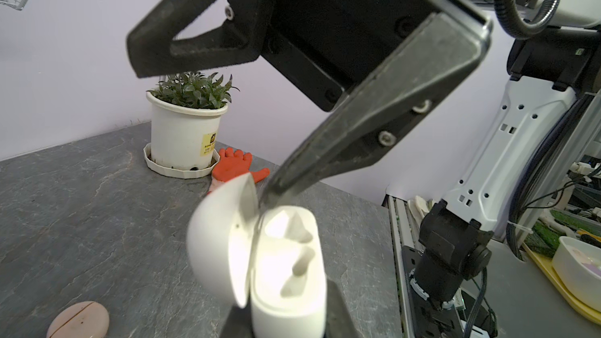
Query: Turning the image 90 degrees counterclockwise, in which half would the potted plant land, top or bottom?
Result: bottom
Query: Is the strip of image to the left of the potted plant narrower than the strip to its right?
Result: yes
